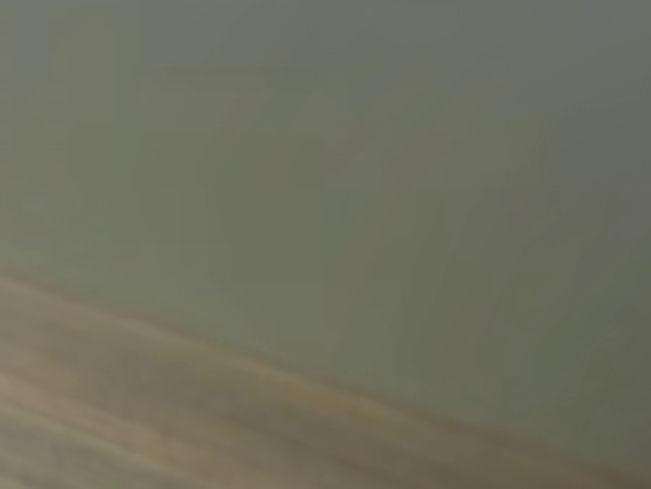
Which object has the greater depth, the point at [65, 426] or the point at [140, 177]?
point at [140, 177]
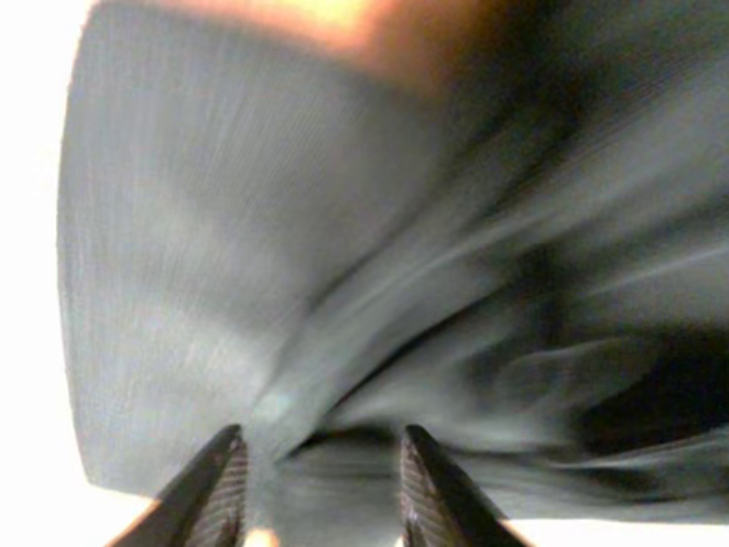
Which object has the greater depth, the point at [49, 219] or the point at [117, 483]?
point at [117, 483]
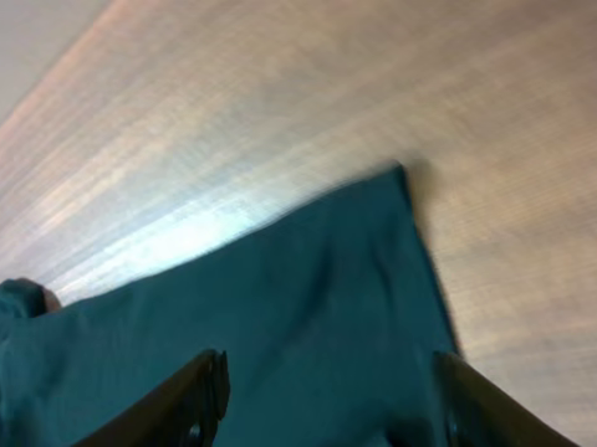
Which object has the greater depth, the point at [90, 302] or the point at [394, 126]?
point at [90, 302]
